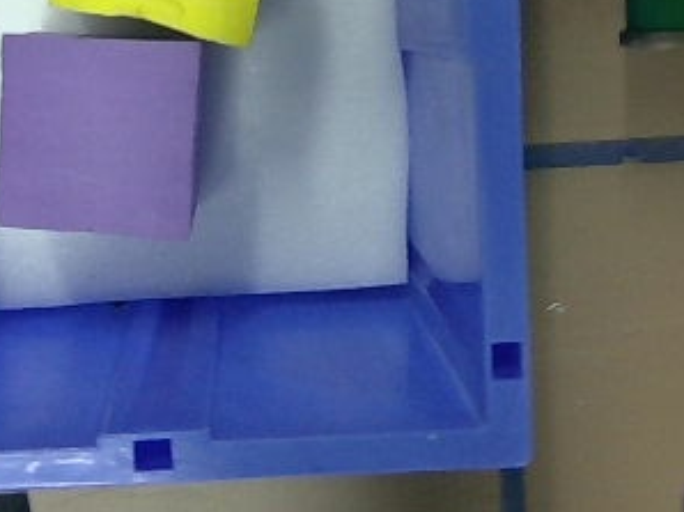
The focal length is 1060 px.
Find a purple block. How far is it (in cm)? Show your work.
Pixel: (95, 154)
Edge pixels: (1, 131), (196, 140)
Apparent span = √((196 - 1)² + (140 - 131)²) = 195 px
Actual span ≈ 5.8 cm
Depth = focal length × actual span / apparent span = 1060 × 5.8 / 195 = 31.5 cm
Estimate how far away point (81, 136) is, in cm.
31.3
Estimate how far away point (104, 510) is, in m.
0.423
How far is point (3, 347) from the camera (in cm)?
35.3
